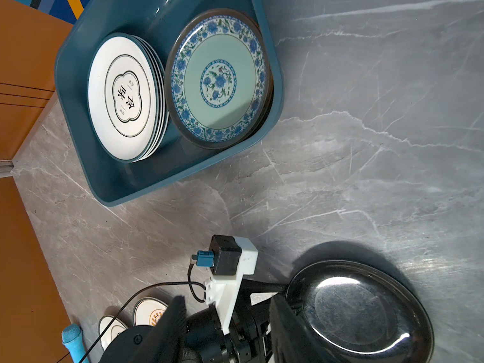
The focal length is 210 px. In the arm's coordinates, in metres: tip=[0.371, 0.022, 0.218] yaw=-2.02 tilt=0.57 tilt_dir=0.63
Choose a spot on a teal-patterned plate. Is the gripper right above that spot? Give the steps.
Teal-patterned plate: at (216, 76)
Going straight down, the gripper lands at: (305, 196)
Gap right in the picture ≈ -0.115 m
Gap up in the picture ≈ 0.140 m
Picture right, in the arm's axes = (cos(yaw), sin(yaw)) = (cos(-2.02), sin(-2.02)) = (-0.434, -0.901)
Picture up, in the arm's axes = (-sin(yaw), cos(yaw)) = (0.901, -0.434)
Move = gap right × picture right + gap up × picture up = -0.115 × (-0.434, -0.901) + 0.140 × (0.901, -0.434) = (0.176, 0.043) m
Target = tip + move = (0.371, 0.022) + (0.176, 0.043) = (0.547, 0.065) m
Length of the move = √(0.176² + 0.043²) = 0.181 m
Lined up (within 0.02 m)? 0.181 ≥ 0.02, so no
